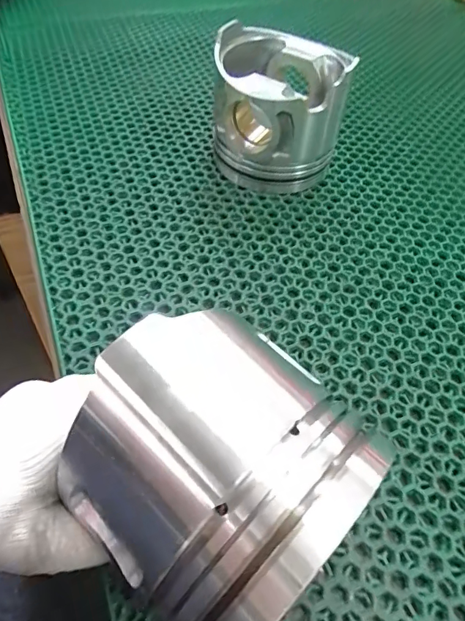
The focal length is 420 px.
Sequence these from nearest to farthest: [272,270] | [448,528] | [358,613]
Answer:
[358,613] → [448,528] → [272,270]

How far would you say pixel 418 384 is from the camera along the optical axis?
0.28 m

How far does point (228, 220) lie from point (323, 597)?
269 mm

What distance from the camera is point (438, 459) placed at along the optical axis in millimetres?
251

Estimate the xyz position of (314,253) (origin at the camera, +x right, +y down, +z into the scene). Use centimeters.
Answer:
(6.6, -4.6, 34.1)

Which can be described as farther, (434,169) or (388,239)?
(434,169)

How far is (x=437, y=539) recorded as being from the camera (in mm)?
227

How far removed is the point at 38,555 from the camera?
0.16 meters

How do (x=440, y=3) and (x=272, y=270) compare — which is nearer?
(x=272, y=270)

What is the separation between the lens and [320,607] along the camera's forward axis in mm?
208

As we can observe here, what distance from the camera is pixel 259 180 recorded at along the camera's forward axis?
37.7 centimetres

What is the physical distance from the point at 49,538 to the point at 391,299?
26.4 centimetres

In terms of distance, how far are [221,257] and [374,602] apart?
0.24 m

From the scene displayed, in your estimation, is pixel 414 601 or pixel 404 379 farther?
pixel 404 379

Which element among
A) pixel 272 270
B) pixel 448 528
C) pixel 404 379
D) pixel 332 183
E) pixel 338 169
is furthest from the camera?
pixel 338 169

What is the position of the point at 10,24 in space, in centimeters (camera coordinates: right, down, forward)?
(-27.5, -35.3, 52.3)

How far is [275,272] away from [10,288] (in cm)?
92.6

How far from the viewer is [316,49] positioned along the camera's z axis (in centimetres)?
36.7

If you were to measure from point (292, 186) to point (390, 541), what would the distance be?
28.0cm

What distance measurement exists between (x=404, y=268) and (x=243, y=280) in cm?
12.9

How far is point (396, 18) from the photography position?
25.60 inches

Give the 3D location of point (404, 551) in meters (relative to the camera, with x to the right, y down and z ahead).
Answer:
(0.091, 0.127, 0.223)

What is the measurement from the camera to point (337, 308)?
1.023ft
